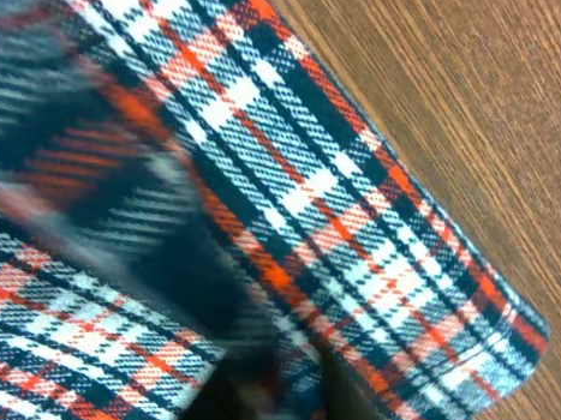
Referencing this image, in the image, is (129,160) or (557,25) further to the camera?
(557,25)

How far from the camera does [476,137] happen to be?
12.0 centimetres

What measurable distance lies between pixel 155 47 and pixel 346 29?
5.0 cm

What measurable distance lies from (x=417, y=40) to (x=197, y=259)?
8.6 centimetres

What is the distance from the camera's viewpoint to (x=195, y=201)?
0.305 feet

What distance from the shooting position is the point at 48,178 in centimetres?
8.5

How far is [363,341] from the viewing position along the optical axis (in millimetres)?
106

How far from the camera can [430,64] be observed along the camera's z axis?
0.11 m

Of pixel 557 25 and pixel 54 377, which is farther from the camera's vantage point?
pixel 557 25

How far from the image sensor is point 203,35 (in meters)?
0.09

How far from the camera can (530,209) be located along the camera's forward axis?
0.424 feet

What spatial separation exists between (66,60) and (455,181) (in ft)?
0.36

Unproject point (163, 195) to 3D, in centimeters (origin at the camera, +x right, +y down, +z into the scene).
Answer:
(-2.7, -0.4, 9.1)

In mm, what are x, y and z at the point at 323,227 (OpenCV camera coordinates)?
(11, 4, 100)

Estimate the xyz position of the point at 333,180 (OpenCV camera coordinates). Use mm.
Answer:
(13, -7, 99)

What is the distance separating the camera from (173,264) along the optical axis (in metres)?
0.09

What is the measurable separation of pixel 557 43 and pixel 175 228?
0.429ft

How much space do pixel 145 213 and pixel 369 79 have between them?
0.07 m

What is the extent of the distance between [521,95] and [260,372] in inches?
4.55

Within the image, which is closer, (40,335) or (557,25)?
(40,335)

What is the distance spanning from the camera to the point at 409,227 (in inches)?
4.14
